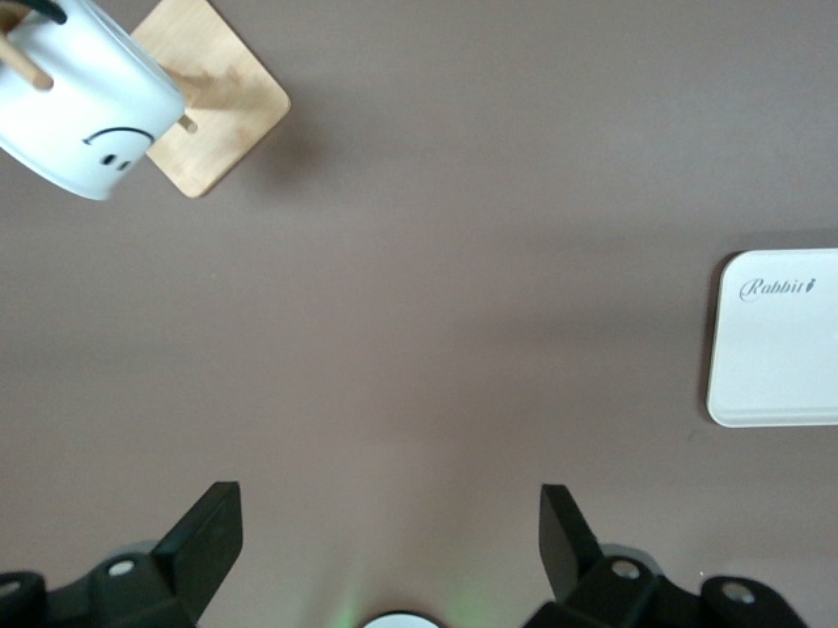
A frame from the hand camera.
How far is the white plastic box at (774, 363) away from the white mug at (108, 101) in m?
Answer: My estimate is 0.716 meters.
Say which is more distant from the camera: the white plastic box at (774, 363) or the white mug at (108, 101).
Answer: The white plastic box, it's more distant.
